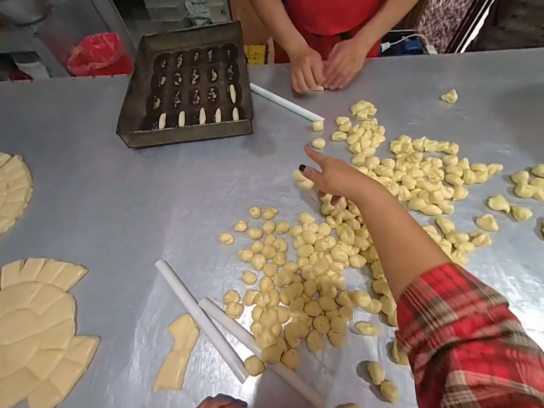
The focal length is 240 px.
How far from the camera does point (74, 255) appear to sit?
20.92 inches

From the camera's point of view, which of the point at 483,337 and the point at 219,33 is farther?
the point at 219,33

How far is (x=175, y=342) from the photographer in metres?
0.431

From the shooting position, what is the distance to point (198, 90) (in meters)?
0.795

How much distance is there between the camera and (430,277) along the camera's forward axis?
27.0cm

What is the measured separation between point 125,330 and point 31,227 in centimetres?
40.3

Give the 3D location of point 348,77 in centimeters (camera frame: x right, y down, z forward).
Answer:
(23.1, -38.4, 71.4)

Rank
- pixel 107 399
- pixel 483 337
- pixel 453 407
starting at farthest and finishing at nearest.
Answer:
pixel 107 399
pixel 483 337
pixel 453 407

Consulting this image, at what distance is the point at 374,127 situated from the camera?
645mm

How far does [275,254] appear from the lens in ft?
1.630

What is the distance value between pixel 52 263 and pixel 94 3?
7.125 ft

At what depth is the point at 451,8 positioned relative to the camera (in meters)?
1.808

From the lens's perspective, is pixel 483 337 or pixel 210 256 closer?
pixel 483 337

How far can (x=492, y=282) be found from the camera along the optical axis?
462 mm

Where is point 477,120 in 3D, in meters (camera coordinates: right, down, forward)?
(0.577, -0.234, 0.664)

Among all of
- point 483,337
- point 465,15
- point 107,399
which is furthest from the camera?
point 465,15

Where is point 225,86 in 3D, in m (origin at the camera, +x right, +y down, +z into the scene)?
(-0.154, -0.394, 0.793)

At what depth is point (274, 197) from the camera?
58.6 cm

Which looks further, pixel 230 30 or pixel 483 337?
pixel 230 30

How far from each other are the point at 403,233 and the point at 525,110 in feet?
2.489

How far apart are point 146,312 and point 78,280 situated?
179 mm

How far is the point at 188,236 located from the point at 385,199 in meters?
0.418

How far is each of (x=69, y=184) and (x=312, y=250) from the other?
717 mm
